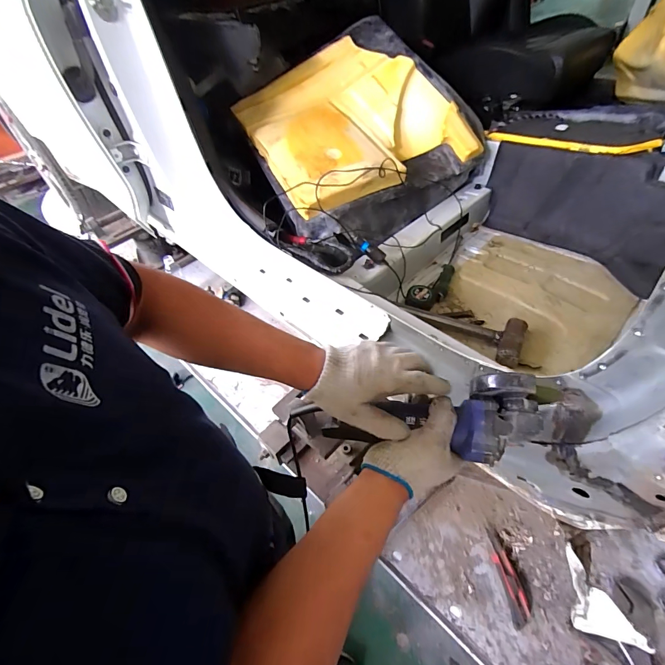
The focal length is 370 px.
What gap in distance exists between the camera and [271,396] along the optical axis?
115.5 centimetres

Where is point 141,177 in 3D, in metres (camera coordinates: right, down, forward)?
(-0.482, -0.393, 0.944)

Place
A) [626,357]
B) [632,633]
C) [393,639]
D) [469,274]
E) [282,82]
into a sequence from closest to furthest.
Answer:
[626,357] → [632,633] → [469,274] → [282,82] → [393,639]

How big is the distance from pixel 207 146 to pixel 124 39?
0.767ft

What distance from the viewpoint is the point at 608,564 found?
79.4cm

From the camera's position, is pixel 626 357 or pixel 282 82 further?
pixel 282 82

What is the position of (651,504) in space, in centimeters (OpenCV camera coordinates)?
(33.7, 18.1, 39.4)

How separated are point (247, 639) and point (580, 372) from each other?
1.437ft

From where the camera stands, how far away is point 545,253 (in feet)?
3.118

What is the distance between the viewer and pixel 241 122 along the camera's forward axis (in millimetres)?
999

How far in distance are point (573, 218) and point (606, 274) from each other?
15.5cm

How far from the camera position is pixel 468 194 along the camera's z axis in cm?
104.0

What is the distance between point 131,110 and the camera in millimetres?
833

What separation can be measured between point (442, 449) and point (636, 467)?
7.17 inches

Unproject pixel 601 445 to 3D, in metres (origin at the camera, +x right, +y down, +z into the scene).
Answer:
(0.285, 0.120, 0.396)

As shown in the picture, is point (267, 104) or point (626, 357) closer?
point (626, 357)

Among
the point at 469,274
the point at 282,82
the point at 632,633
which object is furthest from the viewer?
the point at 282,82

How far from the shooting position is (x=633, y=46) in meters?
1.049

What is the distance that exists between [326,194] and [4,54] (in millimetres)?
1468

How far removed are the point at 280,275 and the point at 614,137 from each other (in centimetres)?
85.1

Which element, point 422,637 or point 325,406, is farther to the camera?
point 422,637

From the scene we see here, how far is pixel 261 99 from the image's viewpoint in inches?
39.98

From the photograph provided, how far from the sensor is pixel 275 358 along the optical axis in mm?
451
